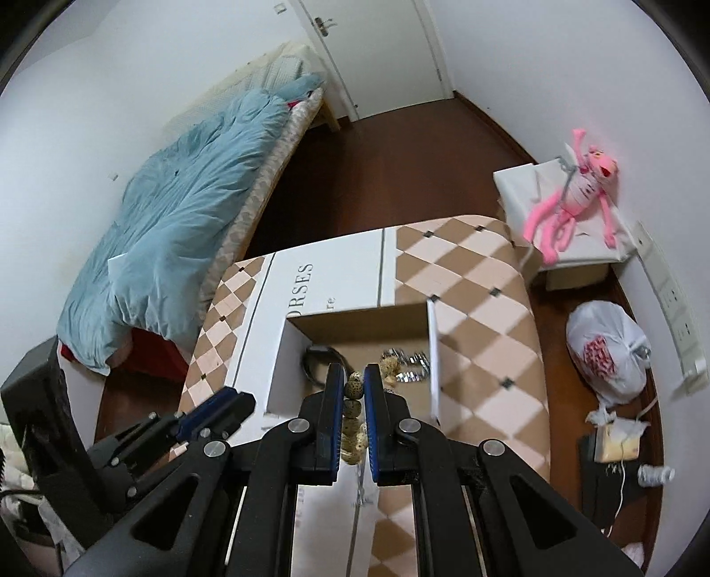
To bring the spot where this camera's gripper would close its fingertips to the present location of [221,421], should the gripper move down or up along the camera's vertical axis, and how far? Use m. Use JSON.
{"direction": "down", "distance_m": 0.038}

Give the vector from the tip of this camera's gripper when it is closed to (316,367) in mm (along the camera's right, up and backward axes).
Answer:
(-49, -50, -227)

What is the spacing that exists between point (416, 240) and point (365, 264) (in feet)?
0.29

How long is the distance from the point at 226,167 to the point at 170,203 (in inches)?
12.65

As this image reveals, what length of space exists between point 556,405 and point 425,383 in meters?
0.55

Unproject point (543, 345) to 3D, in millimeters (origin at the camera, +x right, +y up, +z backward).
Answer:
(544, -125, -634)

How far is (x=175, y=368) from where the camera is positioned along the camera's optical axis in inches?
25.49

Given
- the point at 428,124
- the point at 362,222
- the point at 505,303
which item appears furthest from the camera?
the point at 428,124

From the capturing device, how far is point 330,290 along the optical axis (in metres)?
0.42

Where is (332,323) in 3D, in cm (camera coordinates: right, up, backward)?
(-2.4, -2.6, -33.0)

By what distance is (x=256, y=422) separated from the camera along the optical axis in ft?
1.12

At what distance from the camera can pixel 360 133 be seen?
5.963 feet

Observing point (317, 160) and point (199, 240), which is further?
point (317, 160)

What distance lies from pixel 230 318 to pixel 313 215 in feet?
3.31

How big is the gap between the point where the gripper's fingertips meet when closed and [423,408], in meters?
0.18

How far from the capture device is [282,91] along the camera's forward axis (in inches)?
53.36

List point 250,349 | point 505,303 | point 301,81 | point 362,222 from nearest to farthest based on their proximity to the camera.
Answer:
point 505,303, point 250,349, point 362,222, point 301,81

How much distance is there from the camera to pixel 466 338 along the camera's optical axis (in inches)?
11.97

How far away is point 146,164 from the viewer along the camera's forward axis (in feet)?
4.77

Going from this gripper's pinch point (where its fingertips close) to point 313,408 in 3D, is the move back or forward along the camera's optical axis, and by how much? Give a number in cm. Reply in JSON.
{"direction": "back", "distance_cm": 4.0}

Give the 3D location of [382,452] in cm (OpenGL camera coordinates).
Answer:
(0.8, -4.2, -6.7)

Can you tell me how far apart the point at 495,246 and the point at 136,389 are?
1.76 meters

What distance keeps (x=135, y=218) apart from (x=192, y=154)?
0.64 m

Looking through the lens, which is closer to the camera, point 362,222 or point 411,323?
point 411,323

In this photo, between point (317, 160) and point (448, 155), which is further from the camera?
point (317, 160)

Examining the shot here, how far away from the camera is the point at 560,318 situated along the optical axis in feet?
2.12

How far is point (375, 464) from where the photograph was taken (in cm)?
6.6
